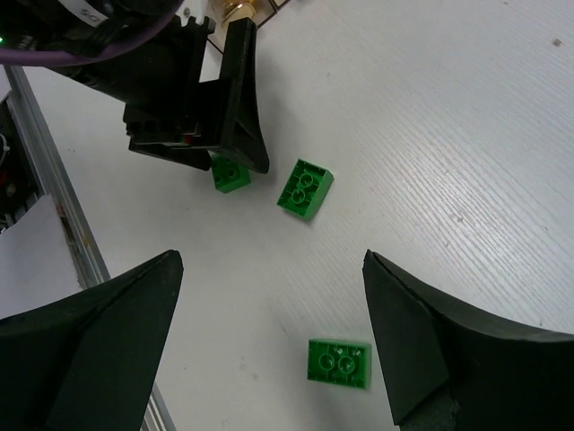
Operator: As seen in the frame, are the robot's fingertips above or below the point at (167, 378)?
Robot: above
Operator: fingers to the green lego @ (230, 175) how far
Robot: 223 millimetres
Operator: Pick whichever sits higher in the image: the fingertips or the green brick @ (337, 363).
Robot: the fingertips
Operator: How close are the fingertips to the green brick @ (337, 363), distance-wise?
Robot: 168 millimetres
